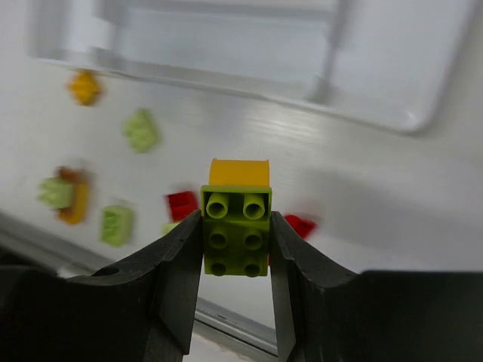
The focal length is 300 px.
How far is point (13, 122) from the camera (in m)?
0.459
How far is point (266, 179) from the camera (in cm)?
15.3
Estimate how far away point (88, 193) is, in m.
0.415
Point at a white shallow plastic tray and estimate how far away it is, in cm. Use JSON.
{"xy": [366, 60], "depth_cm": 27.0}
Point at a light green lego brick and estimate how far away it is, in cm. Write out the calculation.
Pixel: (118, 218)
Edge pixels: (116, 246), (118, 205)
Size in the image = √((118 − 116)² + (246 − 205)²) = 41 px
Real size ≈ 5.2 cm
Depth = focal length × real size / size in the image = 300 × 5.2 / 41 = 38.0 cm
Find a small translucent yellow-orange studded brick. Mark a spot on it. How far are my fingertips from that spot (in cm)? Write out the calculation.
Where the fingertips would meet: at (236, 216), depth ≈ 14.9 cm
Small translucent yellow-orange studded brick: at (84, 86), depth ≈ 37.5 cm
Ahead = object depth − fingertip depth = 37.5 − 14.9 = 22.6 cm
Right of the fingertips ≈ -20.3 cm
Down from the fingertips ≈ -13.8 cm
Distance = √(ahead² + right² + down²) = √(22.6² + (-20.3)² + (-13.8)²) = 33.4 cm
